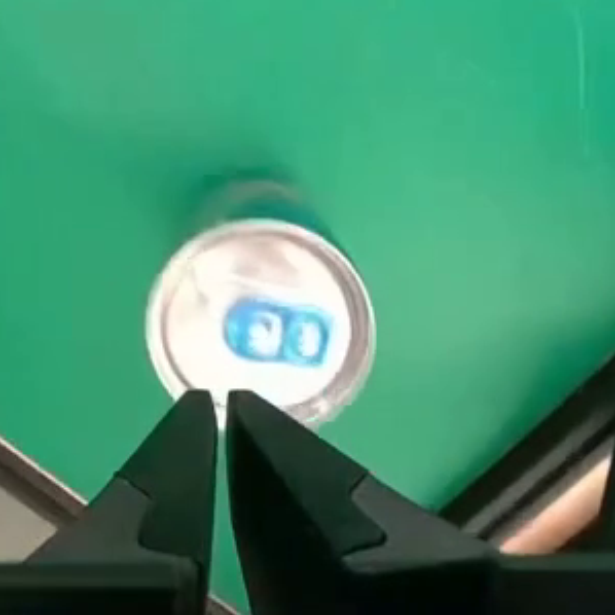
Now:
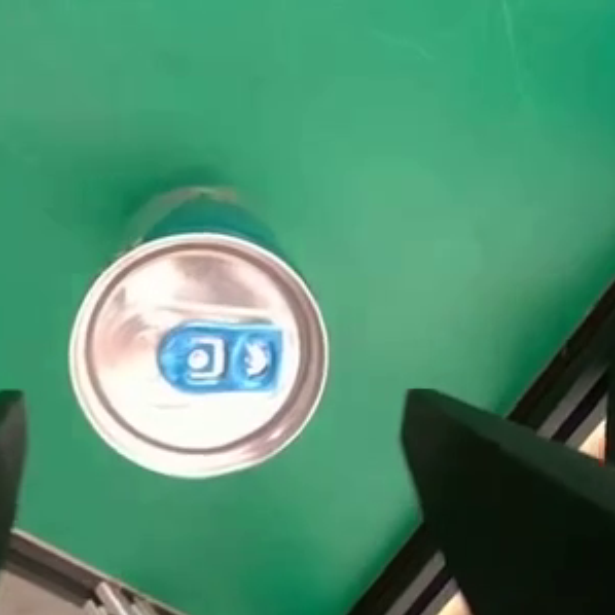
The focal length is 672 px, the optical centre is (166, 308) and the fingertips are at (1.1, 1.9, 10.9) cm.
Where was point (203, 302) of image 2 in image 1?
[268, 282]
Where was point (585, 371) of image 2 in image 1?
[599, 407]
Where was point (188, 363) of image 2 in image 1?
[249, 333]
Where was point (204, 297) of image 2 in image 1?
[270, 278]
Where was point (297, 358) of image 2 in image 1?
[346, 343]
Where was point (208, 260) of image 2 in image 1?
[279, 247]
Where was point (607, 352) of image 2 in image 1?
out of view
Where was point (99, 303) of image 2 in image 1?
[177, 272]
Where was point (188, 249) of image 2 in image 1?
[263, 236]
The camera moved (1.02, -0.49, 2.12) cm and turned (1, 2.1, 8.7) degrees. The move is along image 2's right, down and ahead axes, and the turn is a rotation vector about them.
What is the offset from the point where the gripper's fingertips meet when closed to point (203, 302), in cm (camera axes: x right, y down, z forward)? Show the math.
In image 1: (268, 282)
Lens distortion: small
Corrected for the turn = (268, 282) rotated by (-1, -2.1, -8.7) degrees = (239, 281)
Parallax in x = 239 − 203 = 36 px
Pixels from centre = 239 − 166 = 73 px
Depth = (focal length × move right − pixels from centre × move ahead) ÷ parallax = (672 × 1.02 − 73 × 2.12) ÷ 36 = (685.44 − 154.76) ÷ 36 = 530.68 ÷ 36 = 14.7 cm
Right of the camera = (x − centre x) × depth ÷ focal length = (203 − 166) × 14.7 ÷ 672 = 0.8 cm
Down from the camera = (y − centre y) × depth ÷ focal length = (302 − 308) × 14.7 ÷ 672 = -0.1 cm
Offset = (right, down, depth) − fingertips = (0.8, -0.1, 14.7) − (1.1, 1.9, 10.9) = (-0.3, -2.0, 3.8) cm
Between the fingers? no
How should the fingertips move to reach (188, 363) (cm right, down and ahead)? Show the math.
In image 1: (249, 333)
Lens distortion: small
Corrected for the turn = (249, 333) rotated by (-1, -2.1, -8.7) degrees = (228, 334)
Parallax in x = 228 − 188 = 40 px
Pixels from centre = 228 − 166 = 62 px
Depth = (focal length × move right − pixels from centre × move ahead) ÷ parallax = (672 × 1.02 − 62 × 2.12) ÷ 40 = (685.44 − 131.44) ÷ 40 = 554 ÷ 40 = 13.8 cm
Right of the camera = (x − centre x) × depth ÷ focal length = (188 − 166) × 13.8 ÷ 672 = 0.5 cm
Down from the camera = (y − centre y) × depth ÷ focal length = (363 − 308) × 13.8 ÷ 672 = 1.1 cm
Offset = (right, down, depth) − fingertips = (0.5, 1.1, 13.8) − (1.1, 1.9, 10.9) = (-0.6, -0.8, 2.9) cm
Between the fingers? no
